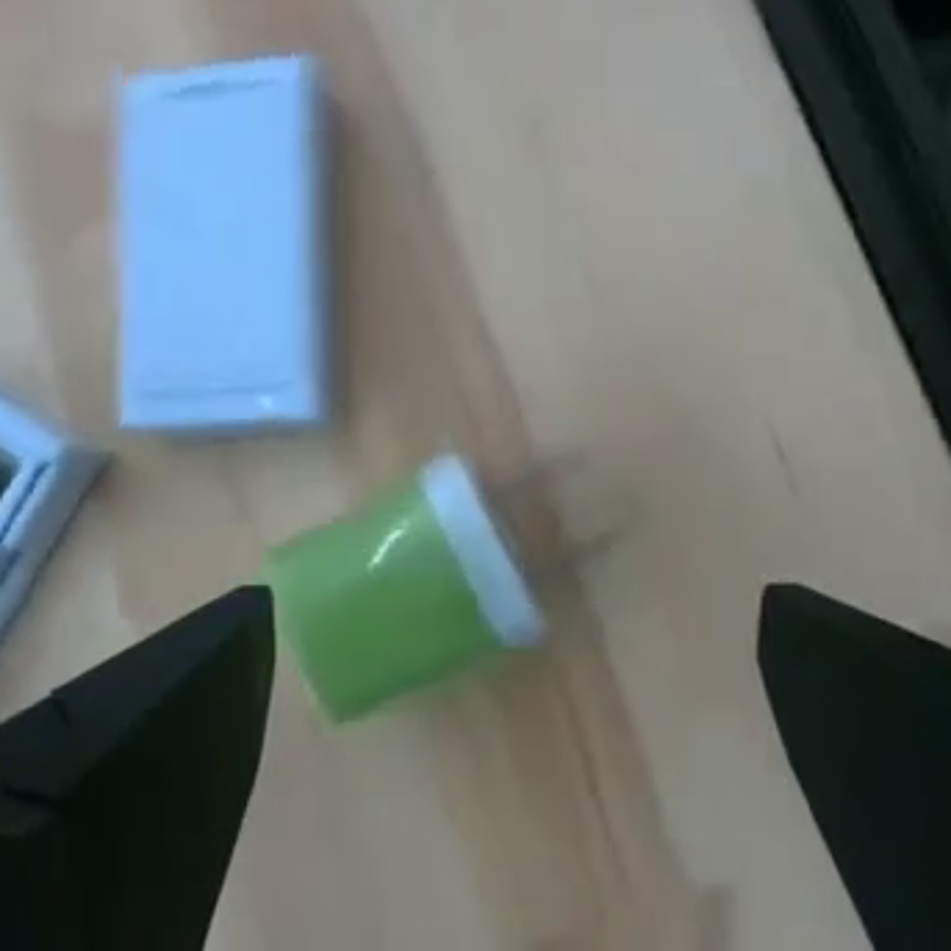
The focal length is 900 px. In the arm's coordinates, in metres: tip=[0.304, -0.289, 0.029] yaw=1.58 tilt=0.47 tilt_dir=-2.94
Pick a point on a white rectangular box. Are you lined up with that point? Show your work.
White rectangular box: at (217, 242)
Where the gripper would land: (524, 610)
Gap right in the picture ≈ -0.048 m
Gap up in the picture ≈ 0.057 m
Picture right, in the arm's axes = (cos(yaw), sin(yaw)) = (cos(1.58), sin(1.58)) = (-0.009, 1.000)
Picture up, in the arm's axes = (-sin(yaw), cos(yaw)) = (-1.000, -0.009)
Move = gap right · picture right + gap up · picture up = -0.048 · (-0.009, 1.000) + 0.057 · (-1.000, -0.009) = (-0.057, -0.049) m
New position = tip + move = (0.304, -0.289) + (-0.057, -0.049) = (0.247, -0.338) m
Distance to move = √((-0.057)² + (-0.049)²) = 0.075 m
Lined up (within 0.02 m)? 0.075 ≥ 0.02, so no
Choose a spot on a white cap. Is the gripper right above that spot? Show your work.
White cap: at (486, 553)
Where the gripper would land: (524, 610)
Gap right in the picture ≈ -0.005 m
Gap up in the picture ≈ 0.008 m
Picture right, in the arm's axes = (cos(yaw), sin(yaw)) = (cos(1.58), sin(1.58)) = (-0.009, 1.000)
Picture up, in the arm's axes = (-sin(yaw), cos(yaw)) = (-1.000, -0.009)
Move = gap right · picture right + gap up · picture up = -0.005 · (-0.009, 1.000) + 0.008 · (-1.000, -0.009) = (-0.008, -0.005) m
New position = tip + move = (0.304, -0.289) + (-0.008, -0.005) = (0.296, -0.294) m
Distance to move = √((-0.008)² + (-0.005)²) = 0.009 m
Lined up (within 0.02 m)? 0.009 < 0.02, so yes
